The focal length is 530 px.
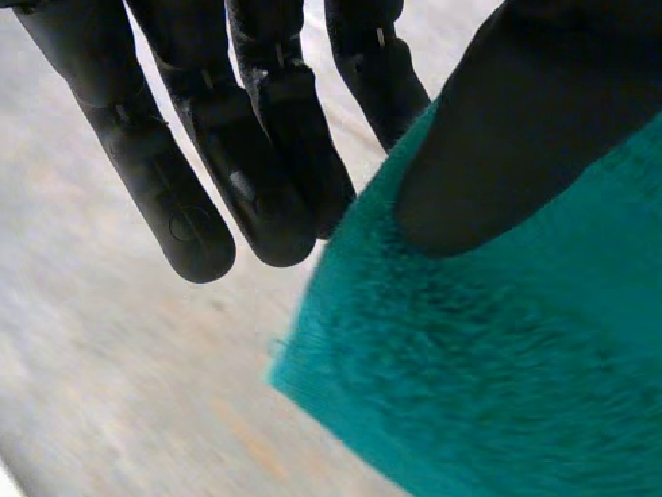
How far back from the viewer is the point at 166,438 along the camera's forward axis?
568 millimetres

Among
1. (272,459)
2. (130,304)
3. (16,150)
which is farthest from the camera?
(16,150)

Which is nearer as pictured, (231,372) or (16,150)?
(231,372)

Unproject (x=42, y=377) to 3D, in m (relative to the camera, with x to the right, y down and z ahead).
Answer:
(-0.348, 0.156, 0.638)

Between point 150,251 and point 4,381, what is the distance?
239 mm

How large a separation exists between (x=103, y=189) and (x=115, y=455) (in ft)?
1.149

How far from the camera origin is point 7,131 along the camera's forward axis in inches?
32.17

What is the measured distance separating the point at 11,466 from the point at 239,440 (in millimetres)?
282

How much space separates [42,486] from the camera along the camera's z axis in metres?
0.584

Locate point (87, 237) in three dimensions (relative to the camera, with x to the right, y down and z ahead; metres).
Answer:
(-0.320, -0.015, 0.703)

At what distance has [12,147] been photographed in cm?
80.2

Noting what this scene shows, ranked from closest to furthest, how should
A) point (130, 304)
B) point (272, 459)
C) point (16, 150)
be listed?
1. point (272, 459)
2. point (130, 304)
3. point (16, 150)

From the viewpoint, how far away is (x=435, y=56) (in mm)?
672

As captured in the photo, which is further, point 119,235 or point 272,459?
point 119,235

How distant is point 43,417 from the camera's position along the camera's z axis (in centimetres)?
61.7

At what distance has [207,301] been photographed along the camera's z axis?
0.619 m

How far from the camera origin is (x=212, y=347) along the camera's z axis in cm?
59.5

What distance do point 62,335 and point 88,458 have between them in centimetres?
15.7

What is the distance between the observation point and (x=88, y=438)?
0.593 meters

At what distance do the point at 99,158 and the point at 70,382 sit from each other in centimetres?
31.1

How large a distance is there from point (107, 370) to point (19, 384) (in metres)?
0.122

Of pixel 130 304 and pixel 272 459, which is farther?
pixel 130 304

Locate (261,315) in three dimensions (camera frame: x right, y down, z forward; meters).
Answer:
(-0.078, 0.075, 0.595)
